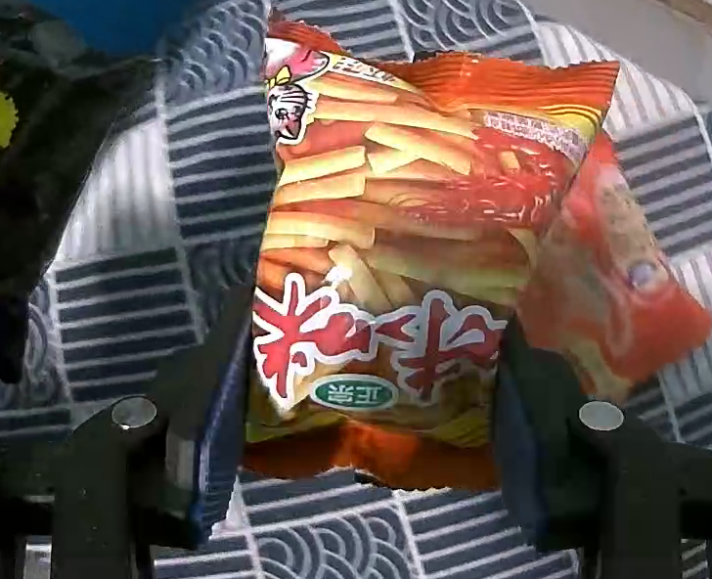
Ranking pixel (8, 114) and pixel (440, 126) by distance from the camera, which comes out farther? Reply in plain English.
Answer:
Pixel (8, 114) is deeper.
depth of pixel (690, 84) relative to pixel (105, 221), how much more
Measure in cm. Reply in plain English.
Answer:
Just about 40.9cm.
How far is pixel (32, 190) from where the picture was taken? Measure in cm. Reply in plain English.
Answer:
Estimated at 13.9cm.
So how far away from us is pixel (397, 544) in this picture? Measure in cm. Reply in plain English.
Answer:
Depth: 27.3cm.
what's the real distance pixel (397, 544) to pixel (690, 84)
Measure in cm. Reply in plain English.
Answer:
Around 72.9cm.
